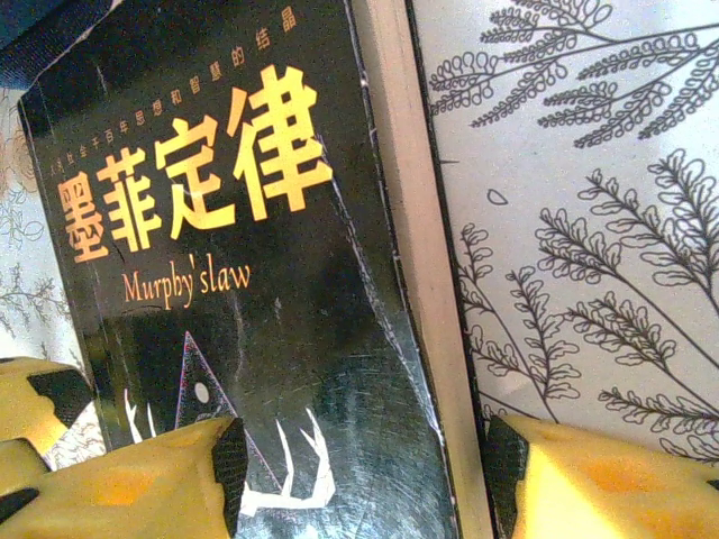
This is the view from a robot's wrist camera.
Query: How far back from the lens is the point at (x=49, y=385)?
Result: 15.7 cm
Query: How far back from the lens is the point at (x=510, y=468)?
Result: 8.4 cm
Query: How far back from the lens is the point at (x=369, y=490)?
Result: 9.6 cm
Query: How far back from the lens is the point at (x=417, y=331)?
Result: 8.4 cm
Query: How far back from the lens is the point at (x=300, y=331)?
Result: 9.9 cm
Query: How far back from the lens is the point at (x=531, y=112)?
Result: 7.7 cm
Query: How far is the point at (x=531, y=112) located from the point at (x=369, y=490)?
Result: 8.4 cm
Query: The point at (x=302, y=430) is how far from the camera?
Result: 10.4 cm
